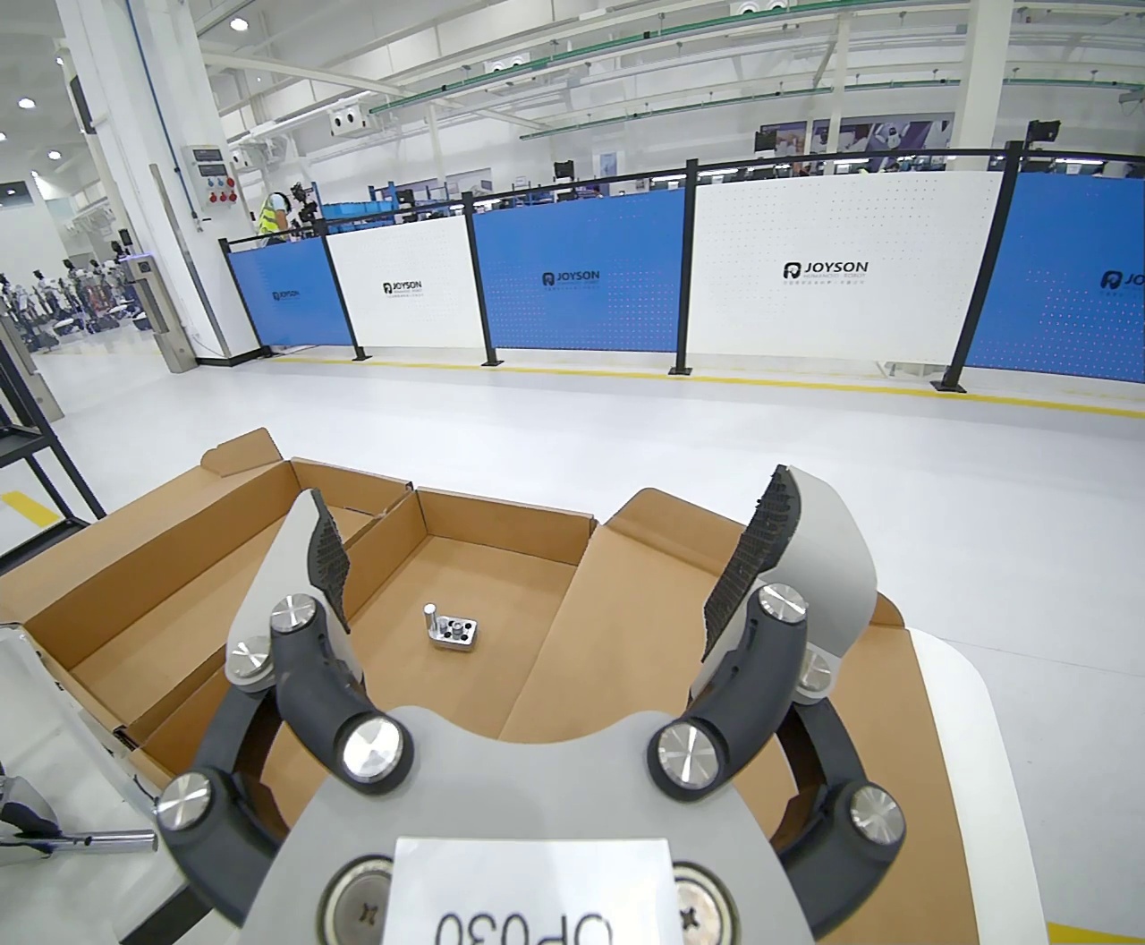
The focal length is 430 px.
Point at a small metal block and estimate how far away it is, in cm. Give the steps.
Location: (452, 635)
Opposite edges: (426, 621), (476, 640)
Span in the image = sqrt((476 - 426)^2 + (640 - 621)^2) = 53 px
Physical span: about 4.7 cm
Depth = focal length * physical span / span in the image = 430 * 4.7 / 53 = 38.1 cm
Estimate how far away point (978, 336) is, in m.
1.920
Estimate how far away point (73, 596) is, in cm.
40.0
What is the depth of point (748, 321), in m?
2.140
